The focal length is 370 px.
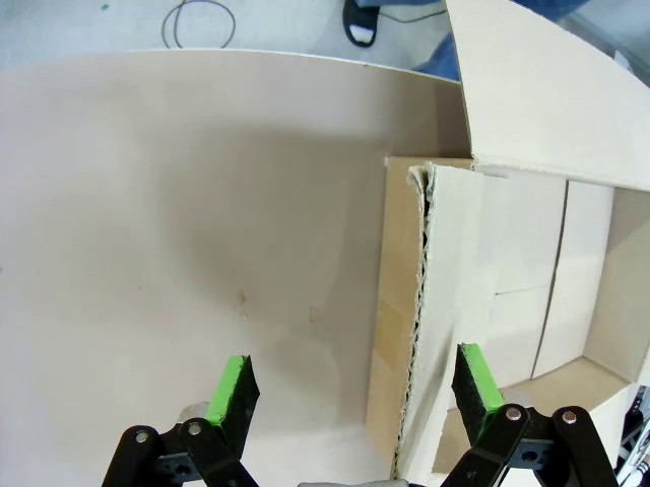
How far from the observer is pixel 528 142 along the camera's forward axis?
0.631ft

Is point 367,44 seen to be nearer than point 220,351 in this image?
No

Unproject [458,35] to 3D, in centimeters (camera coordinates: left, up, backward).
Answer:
(-7.8, 12.6, -18.1)

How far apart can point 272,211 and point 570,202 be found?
0.321 meters

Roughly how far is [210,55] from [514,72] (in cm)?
19.7

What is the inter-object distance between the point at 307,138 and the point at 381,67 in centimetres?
8.1

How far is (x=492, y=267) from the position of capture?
322mm

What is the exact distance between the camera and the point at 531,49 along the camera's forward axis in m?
0.201

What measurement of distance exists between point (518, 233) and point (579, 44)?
0.631 feet

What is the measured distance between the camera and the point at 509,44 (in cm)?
19.4

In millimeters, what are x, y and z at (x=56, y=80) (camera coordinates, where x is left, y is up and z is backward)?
(182, 114, -183)

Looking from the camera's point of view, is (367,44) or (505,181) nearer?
(505,181)

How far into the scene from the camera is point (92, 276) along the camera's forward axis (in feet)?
0.731

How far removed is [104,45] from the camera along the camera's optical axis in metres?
0.889

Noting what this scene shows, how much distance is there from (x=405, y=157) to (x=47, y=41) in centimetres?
126.6

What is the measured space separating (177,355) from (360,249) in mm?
162

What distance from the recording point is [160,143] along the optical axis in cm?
21.8

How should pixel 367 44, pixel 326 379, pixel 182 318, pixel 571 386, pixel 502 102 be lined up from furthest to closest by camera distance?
pixel 367 44
pixel 571 386
pixel 326 379
pixel 182 318
pixel 502 102

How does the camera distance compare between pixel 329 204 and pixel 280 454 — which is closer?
pixel 329 204

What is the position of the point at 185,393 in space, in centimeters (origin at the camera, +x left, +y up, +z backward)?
(11.1, -11.5, -26.5)

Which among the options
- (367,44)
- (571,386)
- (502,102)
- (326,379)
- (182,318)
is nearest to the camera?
(502,102)

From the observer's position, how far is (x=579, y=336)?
0.410 meters

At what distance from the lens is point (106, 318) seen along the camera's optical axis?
9.13 inches
